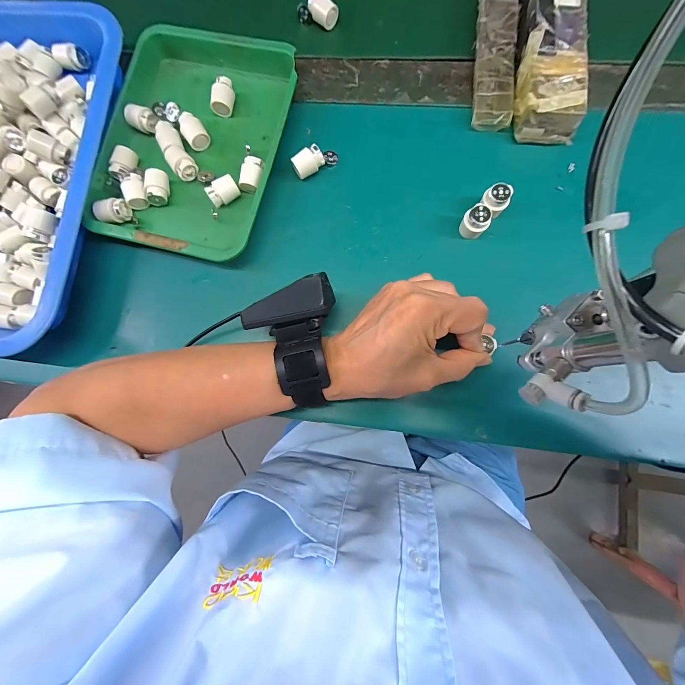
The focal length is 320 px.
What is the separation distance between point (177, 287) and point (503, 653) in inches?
13.77

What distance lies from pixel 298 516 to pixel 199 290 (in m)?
0.216

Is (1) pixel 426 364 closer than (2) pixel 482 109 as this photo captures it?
Yes

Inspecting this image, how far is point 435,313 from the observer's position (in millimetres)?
194

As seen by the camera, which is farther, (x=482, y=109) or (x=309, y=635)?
(x=482, y=109)

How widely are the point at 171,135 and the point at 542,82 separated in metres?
0.330

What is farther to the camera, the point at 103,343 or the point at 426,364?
the point at 103,343

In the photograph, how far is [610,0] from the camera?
39.3cm

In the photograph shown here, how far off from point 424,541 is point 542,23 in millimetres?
436

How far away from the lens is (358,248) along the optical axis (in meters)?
0.289

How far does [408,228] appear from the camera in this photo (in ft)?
0.944

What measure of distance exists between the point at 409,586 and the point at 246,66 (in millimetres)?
458

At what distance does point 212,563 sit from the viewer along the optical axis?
19.7cm

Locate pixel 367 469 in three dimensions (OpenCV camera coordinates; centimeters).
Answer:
(2.6, 13.5, 34.1)

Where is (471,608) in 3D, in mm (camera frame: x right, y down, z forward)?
(77, 160, 197)

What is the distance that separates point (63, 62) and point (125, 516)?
43.9 centimetres

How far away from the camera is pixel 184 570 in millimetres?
175

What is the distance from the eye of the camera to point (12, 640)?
0.384 ft

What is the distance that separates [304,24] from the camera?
32.7cm

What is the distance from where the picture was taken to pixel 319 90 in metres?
0.307

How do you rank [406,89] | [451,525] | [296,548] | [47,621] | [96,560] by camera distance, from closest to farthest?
[47,621] < [96,560] < [296,548] < [451,525] < [406,89]

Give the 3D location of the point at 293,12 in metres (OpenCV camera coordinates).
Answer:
(-0.052, -0.348, 0.324)

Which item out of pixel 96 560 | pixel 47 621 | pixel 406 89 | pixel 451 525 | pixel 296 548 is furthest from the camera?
pixel 406 89
